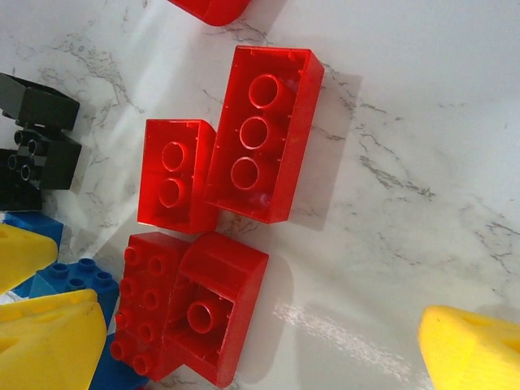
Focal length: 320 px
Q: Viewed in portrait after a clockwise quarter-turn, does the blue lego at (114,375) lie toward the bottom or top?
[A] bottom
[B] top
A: B
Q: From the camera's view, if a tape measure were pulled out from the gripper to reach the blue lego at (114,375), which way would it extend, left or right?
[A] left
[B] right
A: A
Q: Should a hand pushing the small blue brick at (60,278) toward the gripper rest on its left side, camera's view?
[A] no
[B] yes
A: B
